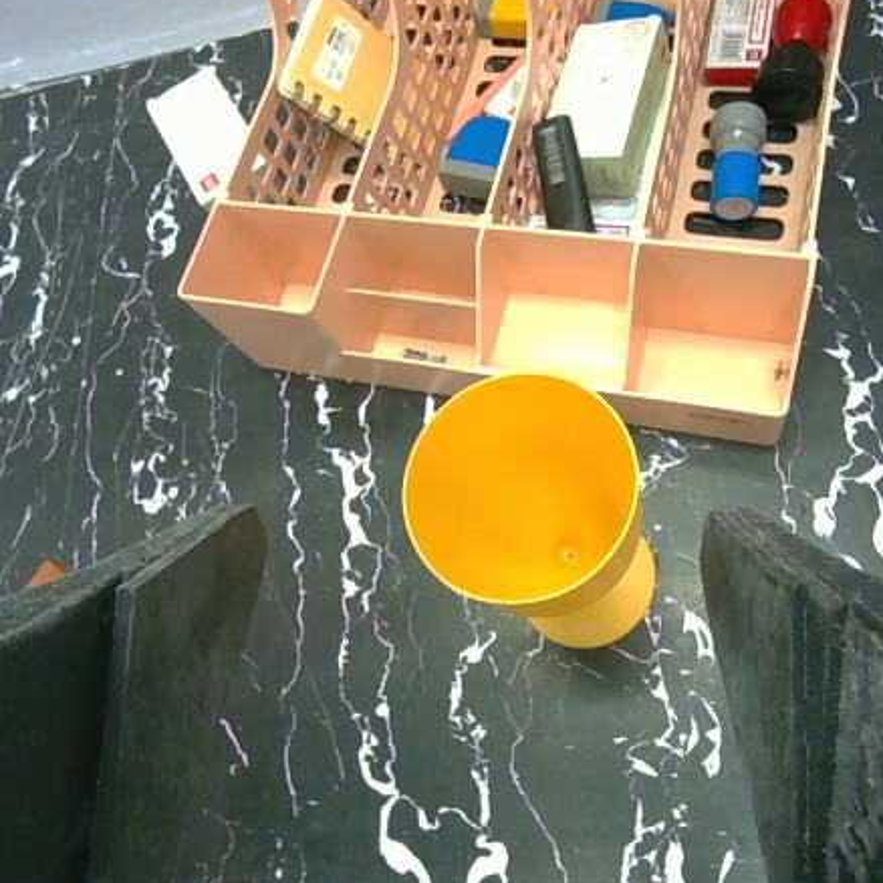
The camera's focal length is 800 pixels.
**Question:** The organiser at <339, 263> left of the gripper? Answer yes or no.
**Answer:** Yes

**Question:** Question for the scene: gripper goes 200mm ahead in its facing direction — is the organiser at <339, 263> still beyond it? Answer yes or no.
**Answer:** Yes

